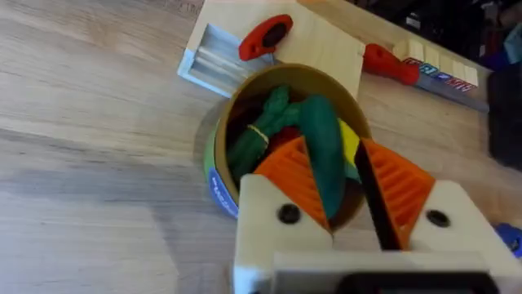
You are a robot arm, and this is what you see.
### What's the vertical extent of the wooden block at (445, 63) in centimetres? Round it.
4cm

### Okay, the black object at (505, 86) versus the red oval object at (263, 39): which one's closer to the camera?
the red oval object

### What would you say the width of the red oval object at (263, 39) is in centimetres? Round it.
3cm

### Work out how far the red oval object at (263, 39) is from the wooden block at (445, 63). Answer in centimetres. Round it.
36cm

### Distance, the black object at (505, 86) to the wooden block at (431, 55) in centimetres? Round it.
20cm

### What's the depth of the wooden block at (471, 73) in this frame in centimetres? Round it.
52cm

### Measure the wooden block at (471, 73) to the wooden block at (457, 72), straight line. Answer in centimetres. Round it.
4cm

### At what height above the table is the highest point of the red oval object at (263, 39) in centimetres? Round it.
7cm

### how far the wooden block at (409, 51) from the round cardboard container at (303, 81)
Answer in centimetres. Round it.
28cm

